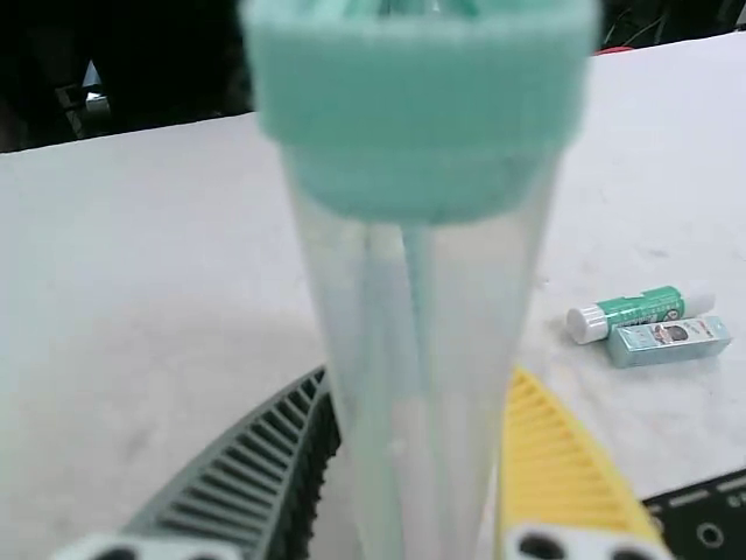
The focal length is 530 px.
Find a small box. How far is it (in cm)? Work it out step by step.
Pixel: (701, 337)
Opposite edges: (609, 349), (729, 334)
Apparent span = √((729 - 609)² + (349 - 334)²) = 121 px
Real span ≈ 6.1 cm
Depth = focal length × real span / apparent span = 530 × 6.1 / 121 = 26.7 cm
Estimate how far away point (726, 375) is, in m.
0.275
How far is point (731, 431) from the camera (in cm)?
25.3
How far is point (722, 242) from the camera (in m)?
0.348
